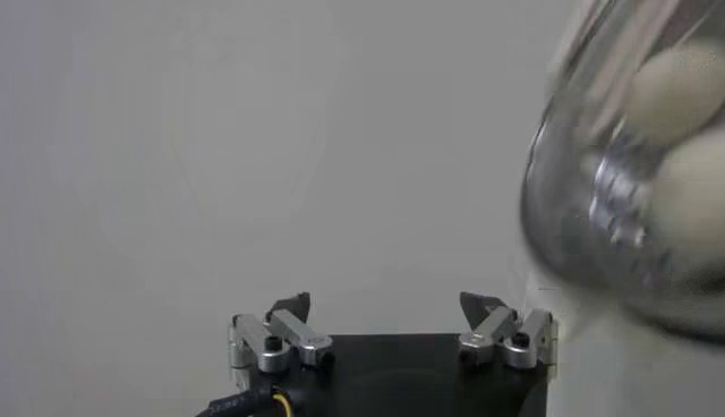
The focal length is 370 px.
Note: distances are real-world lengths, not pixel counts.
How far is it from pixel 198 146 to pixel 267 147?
3.46 inches

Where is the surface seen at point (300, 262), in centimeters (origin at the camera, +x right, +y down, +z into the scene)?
(-7.5, 5.8, 43.0)

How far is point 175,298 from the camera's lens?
0.450 meters

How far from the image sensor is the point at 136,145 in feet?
1.506

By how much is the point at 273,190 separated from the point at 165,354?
241mm

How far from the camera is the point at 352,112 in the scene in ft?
1.406

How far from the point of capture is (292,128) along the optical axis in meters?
0.437

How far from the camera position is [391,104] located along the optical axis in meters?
0.423

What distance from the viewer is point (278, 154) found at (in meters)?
0.438

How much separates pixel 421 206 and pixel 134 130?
1.203 feet

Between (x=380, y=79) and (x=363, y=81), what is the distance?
0.020m

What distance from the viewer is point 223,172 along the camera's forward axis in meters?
0.446

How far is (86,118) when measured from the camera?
1.530ft

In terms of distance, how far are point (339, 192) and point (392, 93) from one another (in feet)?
0.418

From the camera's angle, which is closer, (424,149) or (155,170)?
(424,149)

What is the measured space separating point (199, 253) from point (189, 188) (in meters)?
0.079

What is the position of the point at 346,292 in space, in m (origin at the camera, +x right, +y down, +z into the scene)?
(-0.023, 0.091, 0.421)

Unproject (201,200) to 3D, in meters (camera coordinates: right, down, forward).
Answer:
(-0.200, -0.015, 0.449)

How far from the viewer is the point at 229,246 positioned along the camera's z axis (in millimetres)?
443

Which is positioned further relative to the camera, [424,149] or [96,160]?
[96,160]
